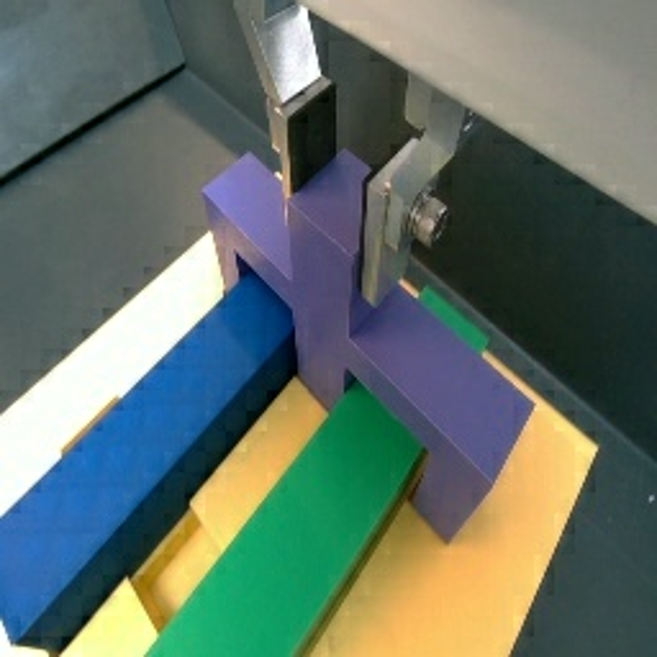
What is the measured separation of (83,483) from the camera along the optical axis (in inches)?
6.32

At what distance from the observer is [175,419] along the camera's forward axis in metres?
0.172

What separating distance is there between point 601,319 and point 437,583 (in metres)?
0.161

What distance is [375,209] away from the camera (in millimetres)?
117

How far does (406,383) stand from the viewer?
0.493 ft

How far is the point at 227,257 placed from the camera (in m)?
0.214

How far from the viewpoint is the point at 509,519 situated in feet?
0.590

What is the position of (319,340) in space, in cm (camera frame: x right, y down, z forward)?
(-0.1, 0.4, 17.8)

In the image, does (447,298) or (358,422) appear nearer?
(358,422)

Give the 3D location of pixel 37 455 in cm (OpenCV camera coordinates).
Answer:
(-13.9, 4.7, 19.4)

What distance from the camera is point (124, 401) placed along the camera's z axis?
0.176 m

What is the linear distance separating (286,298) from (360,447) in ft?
0.198

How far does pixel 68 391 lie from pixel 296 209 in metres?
0.152

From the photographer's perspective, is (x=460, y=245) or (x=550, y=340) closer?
(x=550, y=340)

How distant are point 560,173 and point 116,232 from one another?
0.326 meters

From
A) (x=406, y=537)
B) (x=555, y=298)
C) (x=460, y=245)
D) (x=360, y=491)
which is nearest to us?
(x=360, y=491)

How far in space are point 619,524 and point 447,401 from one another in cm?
16.4

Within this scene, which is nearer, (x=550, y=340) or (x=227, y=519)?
(x=227, y=519)

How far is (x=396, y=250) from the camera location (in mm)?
124

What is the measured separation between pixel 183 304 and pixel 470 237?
19.4 cm

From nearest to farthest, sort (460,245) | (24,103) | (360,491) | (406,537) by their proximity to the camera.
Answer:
(360,491), (406,537), (460,245), (24,103)

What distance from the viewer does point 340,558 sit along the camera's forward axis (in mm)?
146

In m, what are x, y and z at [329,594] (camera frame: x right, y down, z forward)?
(0.003, 0.071, 0.141)
